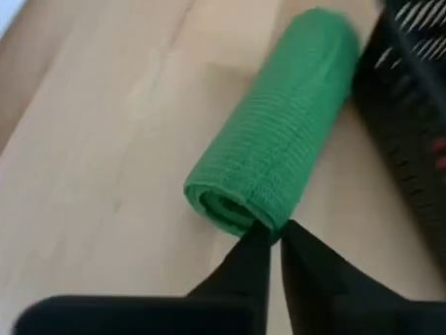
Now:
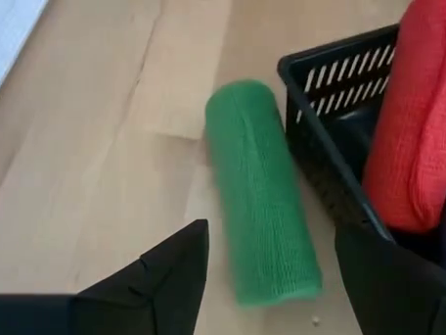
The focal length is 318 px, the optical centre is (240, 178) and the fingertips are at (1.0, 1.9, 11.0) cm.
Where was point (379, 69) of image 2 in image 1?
out of view
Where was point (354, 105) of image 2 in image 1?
[439, 56]
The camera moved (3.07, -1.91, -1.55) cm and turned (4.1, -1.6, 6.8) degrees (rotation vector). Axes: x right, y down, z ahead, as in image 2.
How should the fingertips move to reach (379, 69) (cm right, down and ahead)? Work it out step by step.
Match in image 1: out of view, so can't triangulate
Depth by eye: about 17.8 cm
Right of the camera: about 7.9 cm
Down from the camera: about -6.2 cm
Offset = (right, down, depth) - fingertips = (7.9, -6.2, 17.8) - (1.0, 1.9, 11.0) = (6.9, -8.1, 6.8) cm
Would closing now pinch that exact spot? no
